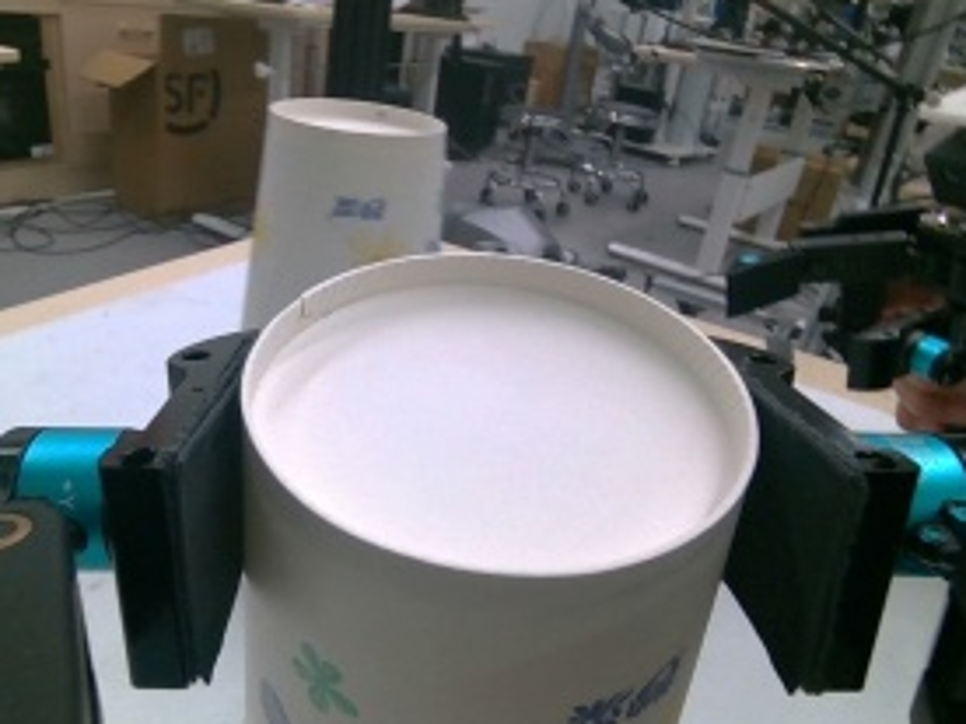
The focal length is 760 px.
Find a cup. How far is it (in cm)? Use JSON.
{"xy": [491, 435], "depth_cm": 8.6}
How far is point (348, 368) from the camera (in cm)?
9.3
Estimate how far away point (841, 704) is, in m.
0.279
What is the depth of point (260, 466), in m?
0.080
